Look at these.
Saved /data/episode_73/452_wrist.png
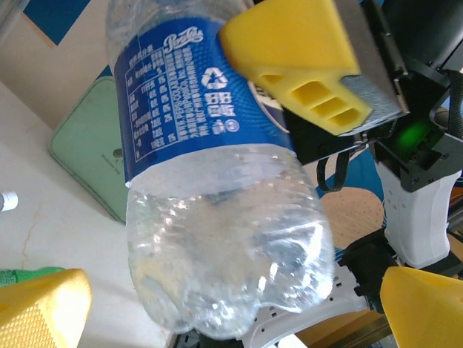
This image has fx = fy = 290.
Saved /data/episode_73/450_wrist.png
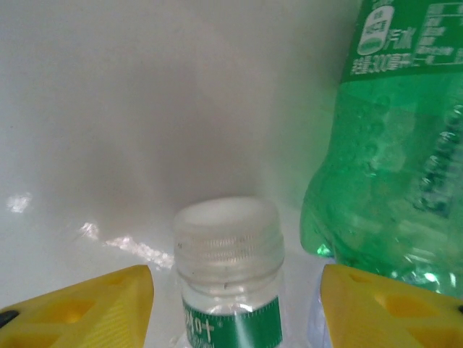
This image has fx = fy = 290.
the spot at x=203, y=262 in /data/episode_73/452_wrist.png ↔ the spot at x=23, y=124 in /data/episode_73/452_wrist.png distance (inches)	27
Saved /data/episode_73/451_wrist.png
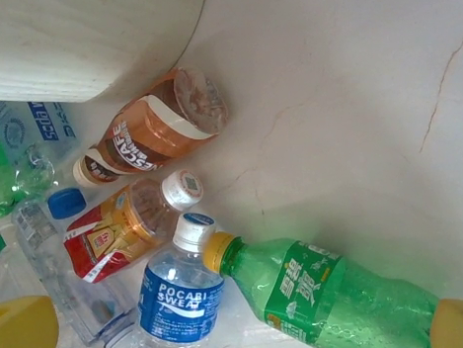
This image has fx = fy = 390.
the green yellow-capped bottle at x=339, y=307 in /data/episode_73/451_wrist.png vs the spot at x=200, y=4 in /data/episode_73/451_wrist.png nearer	green yellow-capped bottle at x=339, y=307 in /data/episode_73/451_wrist.png
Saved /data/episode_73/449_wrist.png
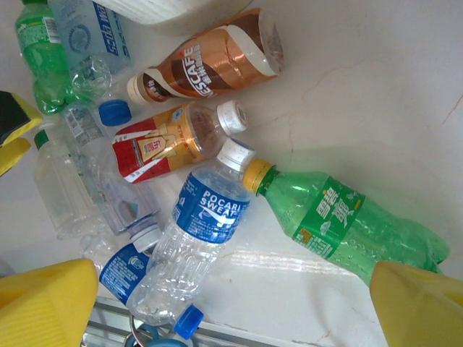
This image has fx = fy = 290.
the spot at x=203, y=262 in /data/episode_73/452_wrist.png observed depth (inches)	3
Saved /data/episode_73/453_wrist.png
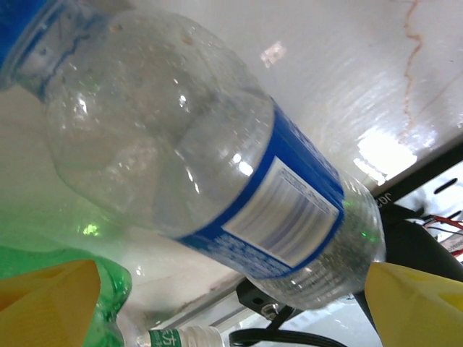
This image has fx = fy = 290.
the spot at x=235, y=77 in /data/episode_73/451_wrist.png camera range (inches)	12
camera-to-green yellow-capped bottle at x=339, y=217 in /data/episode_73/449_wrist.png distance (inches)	8
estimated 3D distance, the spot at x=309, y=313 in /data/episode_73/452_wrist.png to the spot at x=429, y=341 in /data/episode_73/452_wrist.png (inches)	15
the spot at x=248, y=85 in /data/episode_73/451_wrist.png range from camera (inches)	12
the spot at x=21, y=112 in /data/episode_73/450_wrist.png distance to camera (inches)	4
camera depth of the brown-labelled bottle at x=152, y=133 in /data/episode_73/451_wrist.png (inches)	11
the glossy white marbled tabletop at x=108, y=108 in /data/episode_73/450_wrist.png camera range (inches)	4
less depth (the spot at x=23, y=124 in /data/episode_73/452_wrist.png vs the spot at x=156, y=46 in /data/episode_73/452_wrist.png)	spot at x=156, y=46 in /data/episode_73/452_wrist.png
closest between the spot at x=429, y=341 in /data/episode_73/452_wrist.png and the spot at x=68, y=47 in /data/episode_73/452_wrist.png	spot at x=429, y=341 in /data/episode_73/452_wrist.png
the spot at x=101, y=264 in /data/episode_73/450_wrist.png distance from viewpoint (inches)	5
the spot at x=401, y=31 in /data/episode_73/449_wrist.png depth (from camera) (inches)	9
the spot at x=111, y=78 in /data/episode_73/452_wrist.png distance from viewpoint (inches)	21
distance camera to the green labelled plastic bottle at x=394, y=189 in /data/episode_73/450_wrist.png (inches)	3
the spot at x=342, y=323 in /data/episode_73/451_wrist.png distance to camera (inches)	9
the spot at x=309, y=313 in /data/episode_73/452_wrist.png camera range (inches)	16
